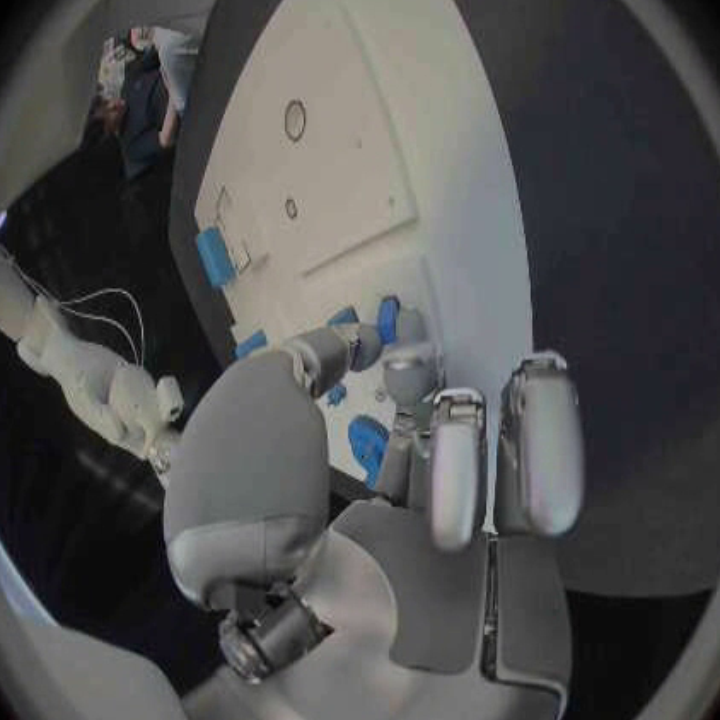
I want to know how far the point at (446, 137) is from the point at (325, 226).
A: 8.8 cm
B: 17.0 cm
=> A: 8.8 cm
I want to know how far the point at (261, 215) is from the point at (239, 210).
A: 1.5 cm
B: 2.8 cm
C: 5.3 cm
D: 0.8 cm
=> B: 2.8 cm
I want to know how far the point at (505, 209) is from the point at (348, 123).
A: 9.0 cm
B: 40.0 cm
C: 19.0 cm
=> A: 9.0 cm
What depth would a depth sensor at the camera report for the point at (348, 123)?
A: 10.4 cm
B: 2.4 cm
C: 5.0 cm
D: 21.7 cm
=> A: 10.4 cm
